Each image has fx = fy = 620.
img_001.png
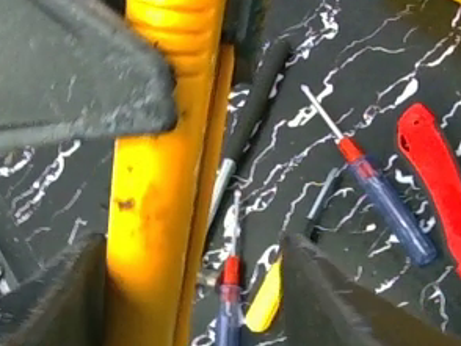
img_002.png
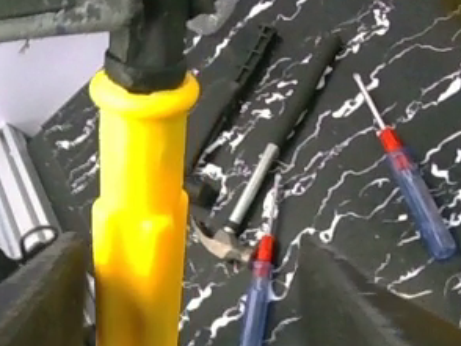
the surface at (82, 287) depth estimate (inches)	5.4
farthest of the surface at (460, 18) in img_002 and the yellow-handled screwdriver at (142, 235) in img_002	surface at (460, 18) in img_002
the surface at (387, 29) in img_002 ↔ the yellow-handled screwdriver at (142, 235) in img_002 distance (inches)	20.7
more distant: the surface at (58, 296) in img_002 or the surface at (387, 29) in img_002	surface at (387, 29) in img_002
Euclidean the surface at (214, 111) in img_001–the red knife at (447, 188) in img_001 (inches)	15.1
